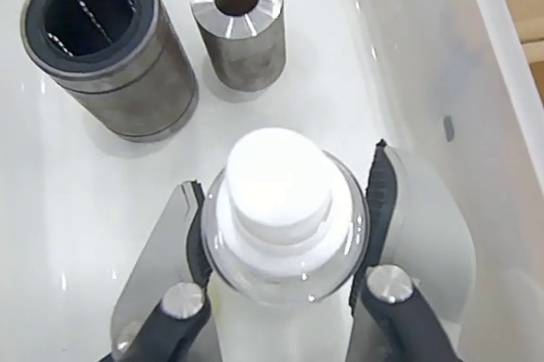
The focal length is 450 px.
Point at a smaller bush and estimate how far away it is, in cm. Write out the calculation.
Location: (240, 25)
Edge pixels: (198, 27), (284, 23)
Size in the image = sqrt((284 - 198)^2 + (27 - 23)^2) = 86 px
True size: about 3.4 cm
Distance = focal length * true size / size in the image = 450 * 3.4 / 86 = 17.8 cm
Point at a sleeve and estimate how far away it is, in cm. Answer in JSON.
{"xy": [110, 50], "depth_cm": 15.7}
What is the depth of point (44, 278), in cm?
20.7
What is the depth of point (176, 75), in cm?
19.0
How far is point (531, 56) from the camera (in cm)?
15.6
